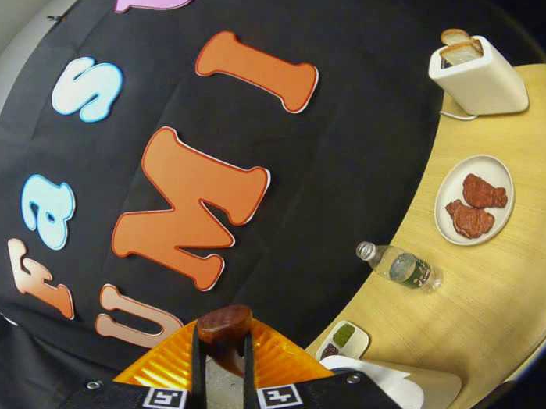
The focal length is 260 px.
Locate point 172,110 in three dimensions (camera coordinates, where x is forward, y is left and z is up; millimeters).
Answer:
(522, 228, 258)

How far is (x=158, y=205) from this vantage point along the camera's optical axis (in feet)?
1.843

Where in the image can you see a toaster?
[478,78]

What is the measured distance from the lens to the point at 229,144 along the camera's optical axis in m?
0.560

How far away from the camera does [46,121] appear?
44.6cm

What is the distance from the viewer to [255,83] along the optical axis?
0.536m

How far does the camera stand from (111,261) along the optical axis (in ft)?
1.860

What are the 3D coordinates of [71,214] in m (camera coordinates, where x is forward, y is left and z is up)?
(0.514, 0.536, -0.029)

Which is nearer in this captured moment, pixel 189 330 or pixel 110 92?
pixel 189 330

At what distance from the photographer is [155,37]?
47.0 cm

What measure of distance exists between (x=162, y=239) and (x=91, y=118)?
16.28 inches

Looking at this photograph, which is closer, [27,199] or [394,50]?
[27,199]

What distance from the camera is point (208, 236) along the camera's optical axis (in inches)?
23.49

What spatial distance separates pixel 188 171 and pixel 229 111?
0.620 feet

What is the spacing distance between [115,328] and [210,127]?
0.815 metres

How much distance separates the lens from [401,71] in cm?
56.4

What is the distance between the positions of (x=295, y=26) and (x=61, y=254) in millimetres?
999

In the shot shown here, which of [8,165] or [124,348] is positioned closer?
[8,165]
